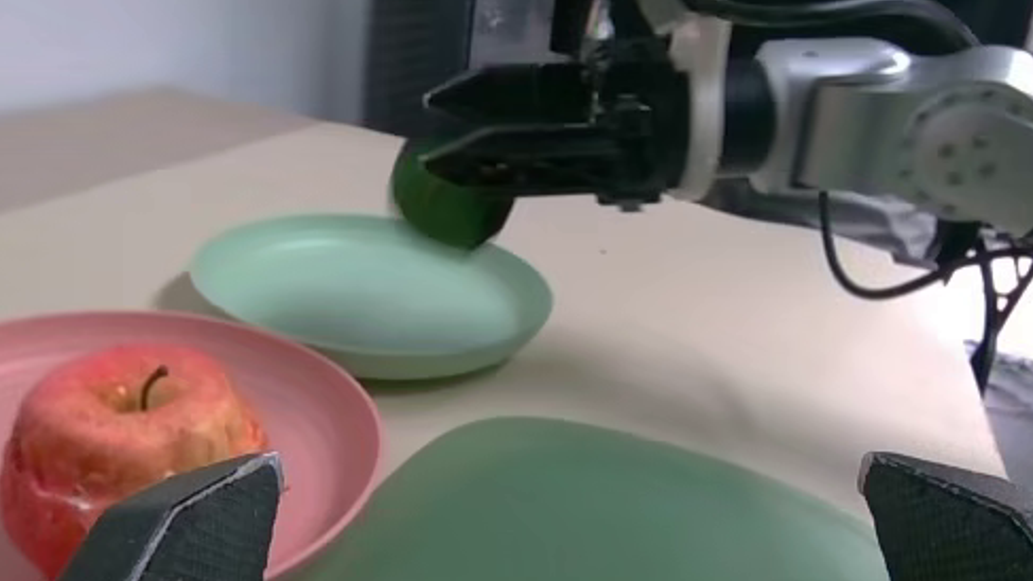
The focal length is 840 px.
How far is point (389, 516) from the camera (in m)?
0.304
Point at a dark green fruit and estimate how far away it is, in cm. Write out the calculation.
Position in the image: (448, 208)
Edges: (392, 170), (494, 234)
Apparent size = √((494 - 392)² + (234 - 170)²) = 120 px
True size ≈ 5.3 cm
Distance = focal length · true size / apparent size = 840 · 5.3 / 120 = 37.1 cm
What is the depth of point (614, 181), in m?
0.340
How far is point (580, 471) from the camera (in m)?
0.348
